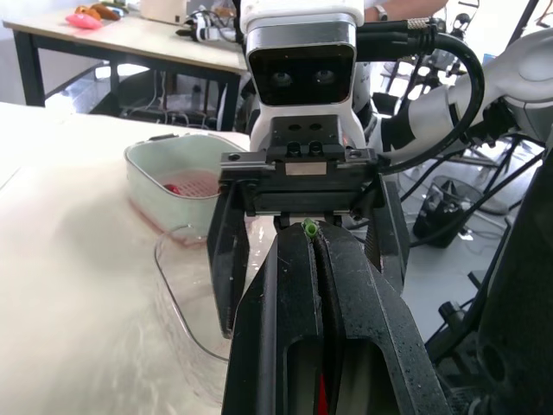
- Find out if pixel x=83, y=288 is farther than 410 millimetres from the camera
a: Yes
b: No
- b: No
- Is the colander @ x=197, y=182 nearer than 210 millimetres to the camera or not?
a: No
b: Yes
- a: No
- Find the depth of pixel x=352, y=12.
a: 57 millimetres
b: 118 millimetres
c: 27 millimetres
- b: 118 millimetres
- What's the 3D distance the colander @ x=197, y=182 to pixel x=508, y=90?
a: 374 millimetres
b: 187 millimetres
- a: 374 millimetres
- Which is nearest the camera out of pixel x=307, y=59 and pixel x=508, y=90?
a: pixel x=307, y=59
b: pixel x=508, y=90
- a: pixel x=307, y=59
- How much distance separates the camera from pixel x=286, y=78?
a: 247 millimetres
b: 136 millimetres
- b: 136 millimetres
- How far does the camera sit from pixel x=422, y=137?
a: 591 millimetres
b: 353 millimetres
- b: 353 millimetres
